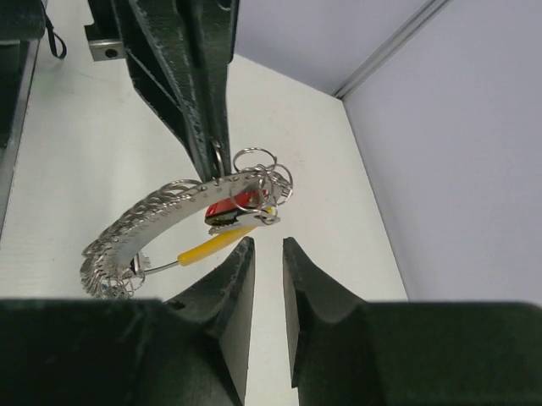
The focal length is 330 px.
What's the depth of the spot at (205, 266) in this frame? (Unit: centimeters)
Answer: 46.5 centimeters from the camera.
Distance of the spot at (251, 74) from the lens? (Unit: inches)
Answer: Around 29.1 inches.
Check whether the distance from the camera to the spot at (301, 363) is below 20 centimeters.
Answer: Yes
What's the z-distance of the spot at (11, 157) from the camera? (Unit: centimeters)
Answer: I'd say 38.4 centimeters.
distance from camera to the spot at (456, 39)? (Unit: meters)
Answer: 0.721 meters or so.
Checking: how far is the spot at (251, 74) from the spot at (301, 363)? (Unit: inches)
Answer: Around 29.5 inches, point to point.
